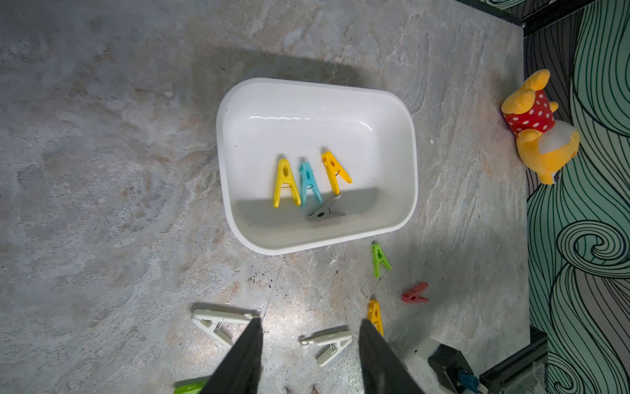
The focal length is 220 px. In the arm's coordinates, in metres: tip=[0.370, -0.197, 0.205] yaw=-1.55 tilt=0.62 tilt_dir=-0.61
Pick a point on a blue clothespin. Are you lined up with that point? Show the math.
Blue clothespin: at (307, 178)
Where the gripper would land if it went straight down: (249, 248)
Offset right in the image ≈ 0.073 m
Offset up in the image ≈ 0.084 m
Image right, in the arm's axes = (cos(yaw), sin(yaw)) = (cos(-1.55), sin(-1.55)) = (0.021, -1.000)
Image up, in the arm's axes = (-sin(yaw), cos(yaw)) = (1.000, 0.021)
Move = offset right × image right + offset up × image up = 0.073 × (0.021, -1.000) + 0.084 × (1.000, 0.021) = (0.086, -0.071) m
New position = tip + move = (0.370, -0.197) + (0.086, -0.071) = (0.456, -0.268) m
Length of the move = √(0.086² + (-0.071)²) = 0.112 m
Lined up (within 0.02 m)? 0.112 ≥ 0.02, so no
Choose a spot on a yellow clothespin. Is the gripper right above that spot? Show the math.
Yellow clothespin: at (333, 167)
Where the gripper would land if it went straight down: (249, 248)
Offset right in the image ≈ 0.111 m
Offset up in the image ≈ 0.099 m
Image right, in the arm's axes = (cos(yaw), sin(yaw)) = (cos(-1.55), sin(-1.55)) = (0.021, -1.000)
Image up, in the arm's axes = (-sin(yaw), cos(yaw)) = (1.000, 0.021)
Move = offset right × image right + offset up × image up = 0.111 × (0.021, -1.000) + 0.099 × (1.000, 0.021) = (0.101, -0.109) m
New position = tip + move = (0.370, -0.197) + (0.101, -0.109) = (0.471, -0.306) m
Length of the move = √(0.101² + (-0.109)²) = 0.149 m
Lined up (within 0.02 m)? 0.149 ≥ 0.02, so no
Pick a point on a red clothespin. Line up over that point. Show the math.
Red clothespin: at (412, 297)
Where the gripper would land if it went straight down: (249, 248)
Offset right in the image ≈ 0.266 m
Offset up in the image ≈ -0.098 m
Image right, in the arm's axes = (cos(yaw), sin(yaw)) = (cos(-1.55), sin(-1.55)) = (0.021, -1.000)
Image up, in the arm's axes = (-sin(yaw), cos(yaw)) = (1.000, 0.021)
Move = offset right × image right + offset up × image up = 0.266 × (0.021, -1.000) + (-0.098) × (1.000, 0.021) = (-0.092, -0.268) m
New position = tip + move = (0.370, -0.197) + (-0.092, -0.268) = (0.278, -0.465) m
Length of the move = √((-0.092)² + (-0.268)²) = 0.283 m
Lined up to begin with (within 0.02 m)? 0.283 ≥ 0.02, so no
